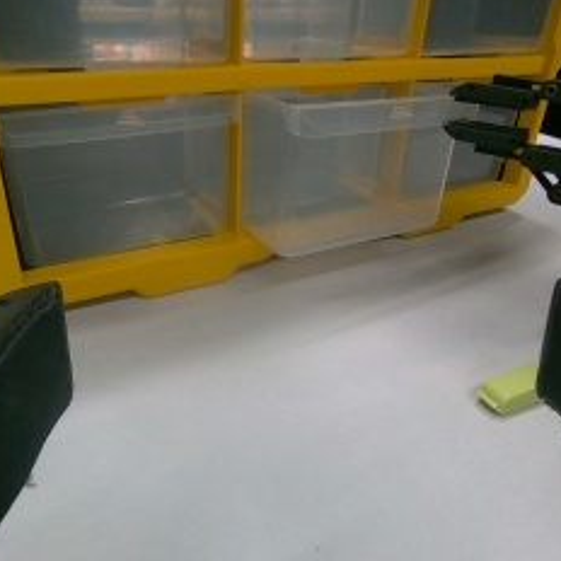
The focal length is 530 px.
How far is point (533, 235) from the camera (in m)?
0.385
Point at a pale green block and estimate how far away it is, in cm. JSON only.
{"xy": [509, 397], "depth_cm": 21.8}
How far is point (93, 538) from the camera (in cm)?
16.6
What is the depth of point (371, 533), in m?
0.171
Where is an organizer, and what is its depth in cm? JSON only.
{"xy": [182, 126], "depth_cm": 25.6}
